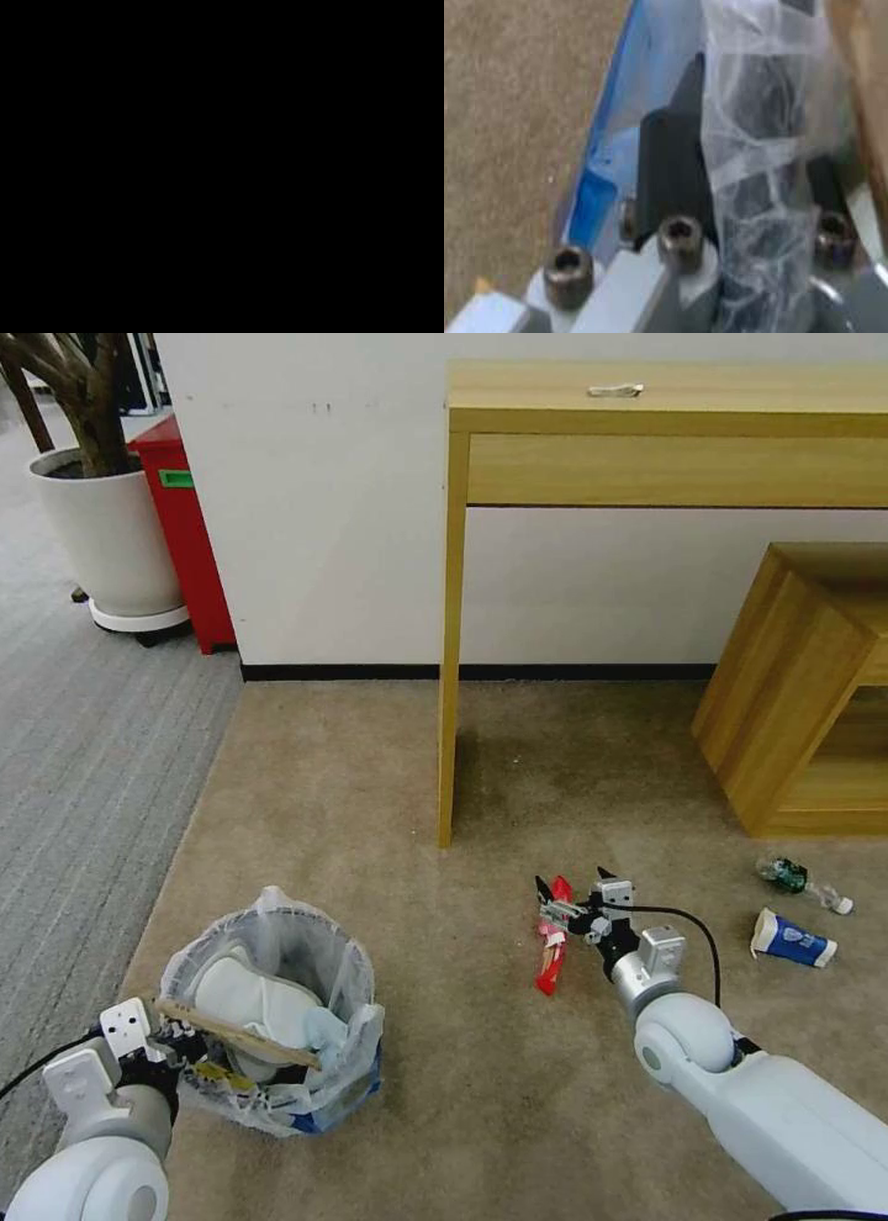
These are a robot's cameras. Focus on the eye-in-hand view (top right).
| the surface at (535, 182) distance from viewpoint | 374 mm |
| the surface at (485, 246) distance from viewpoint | 358 mm |
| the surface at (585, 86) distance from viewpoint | 398 mm |
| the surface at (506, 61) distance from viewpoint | 392 mm |
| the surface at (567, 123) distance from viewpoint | 388 mm |
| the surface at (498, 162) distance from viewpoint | 373 mm |
